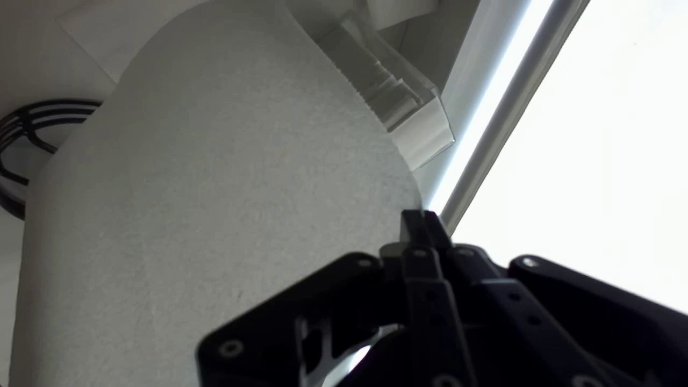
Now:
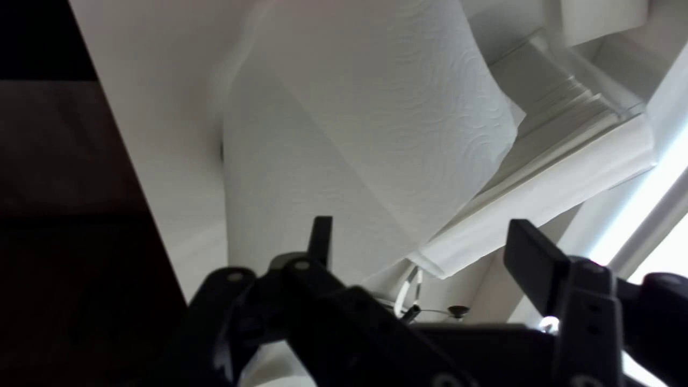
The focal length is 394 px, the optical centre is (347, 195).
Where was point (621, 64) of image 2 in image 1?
[422, 48]
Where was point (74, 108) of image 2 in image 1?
out of view
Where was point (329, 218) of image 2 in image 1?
on the gripper
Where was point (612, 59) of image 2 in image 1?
[415, 43]
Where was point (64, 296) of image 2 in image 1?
out of view
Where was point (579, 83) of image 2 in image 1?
[384, 68]
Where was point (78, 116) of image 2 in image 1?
out of view
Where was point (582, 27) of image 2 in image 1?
[385, 12]
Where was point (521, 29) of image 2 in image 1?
[331, 11]
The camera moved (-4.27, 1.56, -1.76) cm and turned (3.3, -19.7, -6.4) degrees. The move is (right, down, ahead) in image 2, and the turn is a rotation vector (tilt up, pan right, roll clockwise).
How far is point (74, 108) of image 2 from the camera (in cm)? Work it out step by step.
Same point in image 1: out of view, so can't triangulate
Estimated depth ≈ 137.1 cm
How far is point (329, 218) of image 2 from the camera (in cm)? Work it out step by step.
Same point in image 1: it moves with the camera, so can't triangulate
Estimated depth ≈ 15.5 cm
